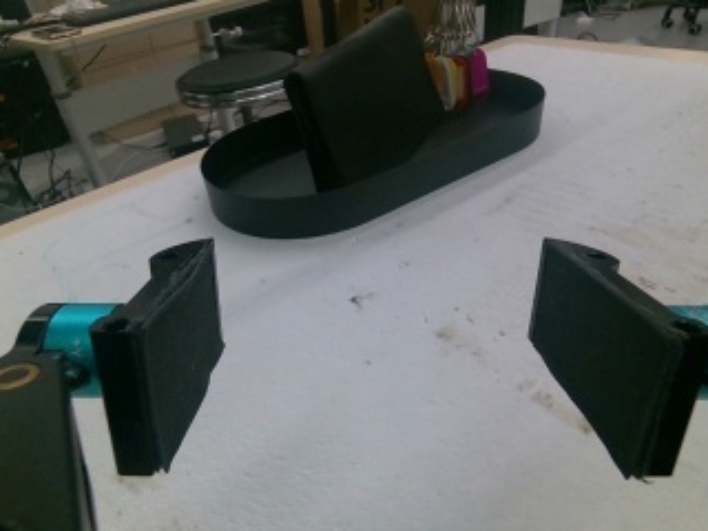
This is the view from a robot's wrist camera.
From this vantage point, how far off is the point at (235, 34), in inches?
77.9 in
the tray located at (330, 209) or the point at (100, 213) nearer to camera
the tray located at (330, 209)
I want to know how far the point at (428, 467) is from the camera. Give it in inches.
7.0 in
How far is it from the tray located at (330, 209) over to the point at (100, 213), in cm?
19.7 cm
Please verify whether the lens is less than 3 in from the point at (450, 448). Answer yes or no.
no
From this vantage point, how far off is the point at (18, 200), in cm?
140.6 cm
